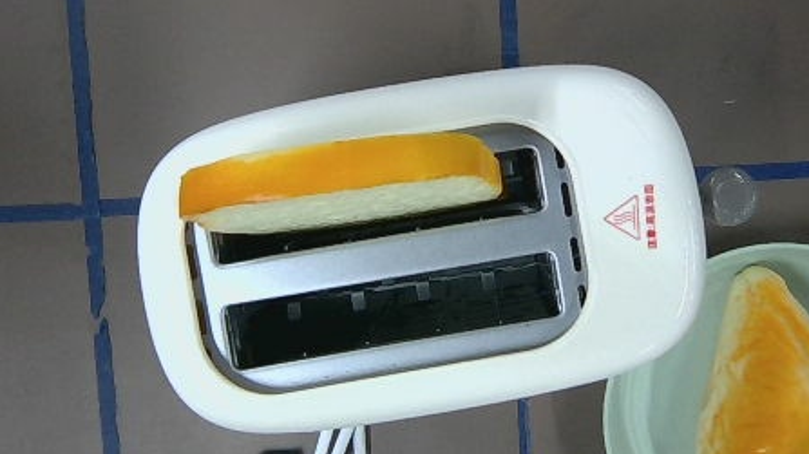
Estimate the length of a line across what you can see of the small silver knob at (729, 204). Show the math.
True size: about 2.5 cm
Edge pixels: (729, 167), (729, 227)
Size in pixels = 227 - 167 = 60 px
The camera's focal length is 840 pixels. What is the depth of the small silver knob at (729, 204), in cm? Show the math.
Distance from the camera = focal length * true size / size in pixels = 840 * 2.5 / 60 = 35.0 cm
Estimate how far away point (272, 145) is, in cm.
32.3
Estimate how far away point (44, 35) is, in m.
0.47
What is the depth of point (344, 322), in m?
0.37
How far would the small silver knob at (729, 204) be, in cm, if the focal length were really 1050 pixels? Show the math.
Distance from the camera = focal length * true size / size in pixels = 1050 * 2.5 / 60 = 43.8 cm
